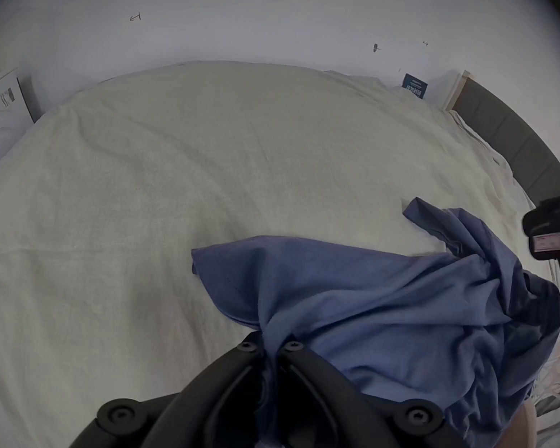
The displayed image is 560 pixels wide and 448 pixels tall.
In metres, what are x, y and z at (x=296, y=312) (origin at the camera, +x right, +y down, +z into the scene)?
(0.010, 0.050, 0.110)

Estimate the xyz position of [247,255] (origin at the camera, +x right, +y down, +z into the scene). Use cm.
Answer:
(-2.0, 2.0, 12.7)

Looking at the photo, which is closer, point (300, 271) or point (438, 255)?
point (300, 271)

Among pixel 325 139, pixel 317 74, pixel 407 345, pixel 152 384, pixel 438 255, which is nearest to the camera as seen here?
pixel 152 384

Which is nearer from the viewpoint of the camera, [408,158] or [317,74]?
[408,158]

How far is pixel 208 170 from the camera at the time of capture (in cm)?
19.6

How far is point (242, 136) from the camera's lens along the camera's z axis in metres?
0.24

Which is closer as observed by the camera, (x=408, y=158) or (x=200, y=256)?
(x=200, y=256)

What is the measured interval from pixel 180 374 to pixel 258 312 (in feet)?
0.23

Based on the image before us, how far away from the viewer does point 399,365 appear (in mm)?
113

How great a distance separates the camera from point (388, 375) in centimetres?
10.9

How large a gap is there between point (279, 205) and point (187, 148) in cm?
13.1

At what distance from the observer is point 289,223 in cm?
17.4

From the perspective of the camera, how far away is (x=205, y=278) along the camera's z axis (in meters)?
0.13

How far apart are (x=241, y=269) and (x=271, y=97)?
349mm

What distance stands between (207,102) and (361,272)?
347mm

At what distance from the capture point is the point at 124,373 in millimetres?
85

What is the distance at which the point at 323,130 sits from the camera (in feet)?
0.95

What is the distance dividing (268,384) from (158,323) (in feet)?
0.28

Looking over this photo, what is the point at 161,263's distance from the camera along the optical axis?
13.5cm

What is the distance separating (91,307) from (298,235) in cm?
18.0

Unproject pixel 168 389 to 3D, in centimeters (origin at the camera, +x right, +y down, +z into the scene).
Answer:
(-7.0, 10.5, 8.8)

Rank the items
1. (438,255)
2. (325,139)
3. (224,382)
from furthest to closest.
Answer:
1. (325,139)
2. (438,255)
3. (224,382)
